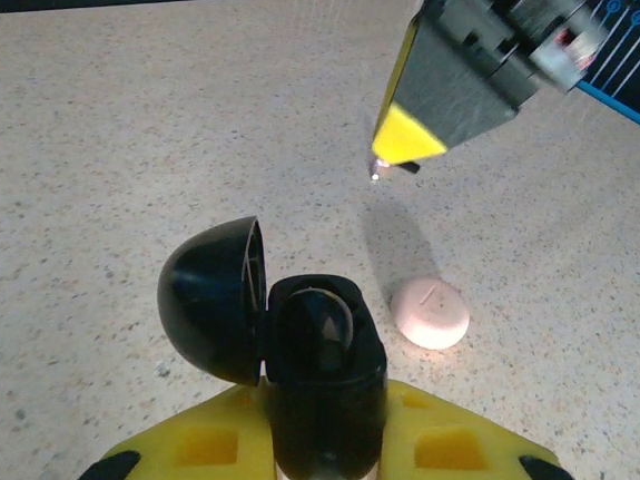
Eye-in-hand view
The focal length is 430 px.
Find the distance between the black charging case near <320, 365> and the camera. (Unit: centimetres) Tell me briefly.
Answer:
Roughly 6.3 cm.
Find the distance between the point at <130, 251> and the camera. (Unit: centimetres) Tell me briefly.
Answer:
Roughly 27.2 cm.
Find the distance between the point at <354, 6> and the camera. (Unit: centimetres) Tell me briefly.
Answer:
Roughly 63.6 cm.
